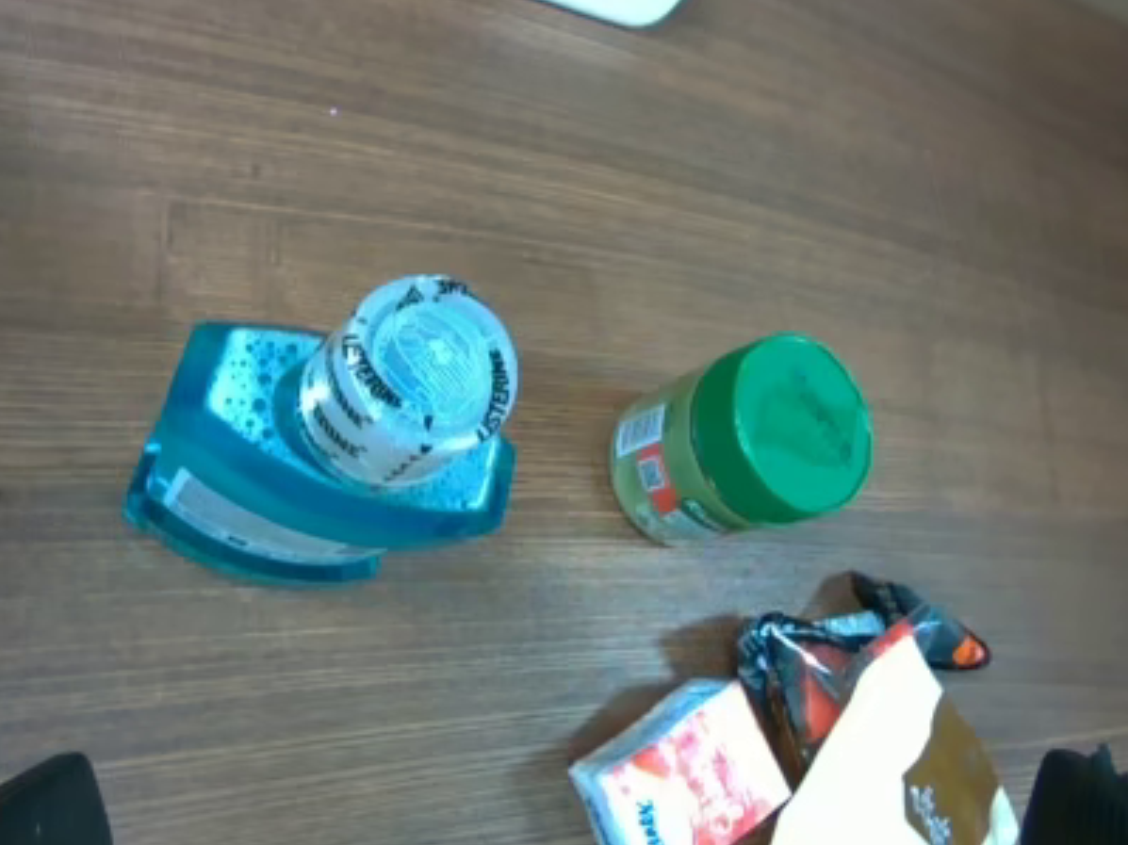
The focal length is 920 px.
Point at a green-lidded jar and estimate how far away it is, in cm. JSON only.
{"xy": [747, 439], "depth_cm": 30.8}
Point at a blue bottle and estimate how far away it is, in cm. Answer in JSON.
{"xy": [326, 459], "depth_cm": 16.7}
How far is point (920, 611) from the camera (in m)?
0.410
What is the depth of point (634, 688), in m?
0.364
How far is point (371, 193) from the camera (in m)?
0.352
